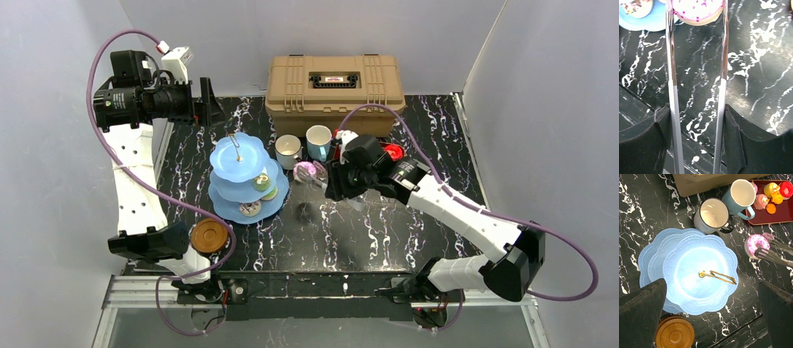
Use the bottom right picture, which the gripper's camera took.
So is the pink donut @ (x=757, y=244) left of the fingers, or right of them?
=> right
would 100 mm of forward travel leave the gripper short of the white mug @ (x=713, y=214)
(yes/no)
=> yes
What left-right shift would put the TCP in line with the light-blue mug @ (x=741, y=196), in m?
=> right 0.083 m
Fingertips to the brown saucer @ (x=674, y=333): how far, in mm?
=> roughly 377 mm
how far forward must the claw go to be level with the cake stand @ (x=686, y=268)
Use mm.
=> roughly 99 mm
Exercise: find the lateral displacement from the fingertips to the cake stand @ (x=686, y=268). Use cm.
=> left 5.0 cm
